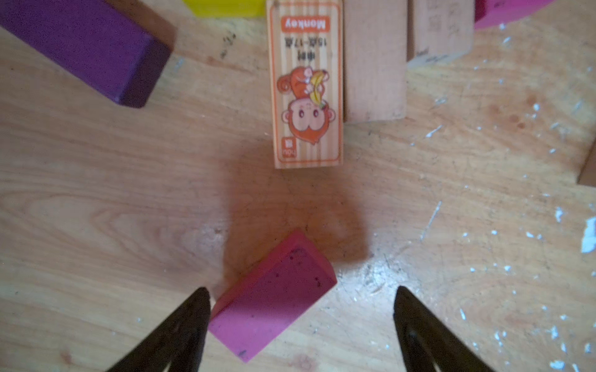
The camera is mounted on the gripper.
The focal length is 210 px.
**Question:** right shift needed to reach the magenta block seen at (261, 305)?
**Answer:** no

